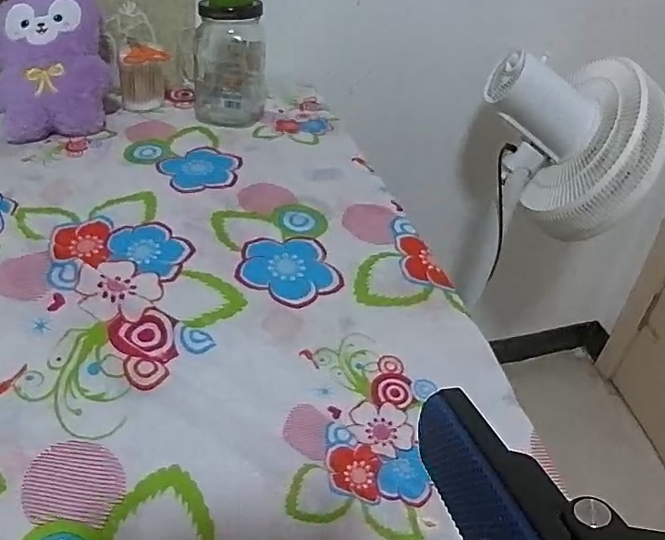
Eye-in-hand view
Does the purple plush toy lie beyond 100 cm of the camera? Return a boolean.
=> false
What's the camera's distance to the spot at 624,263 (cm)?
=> 126.2
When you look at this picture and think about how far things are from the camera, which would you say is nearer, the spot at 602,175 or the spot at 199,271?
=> spot at 199,271
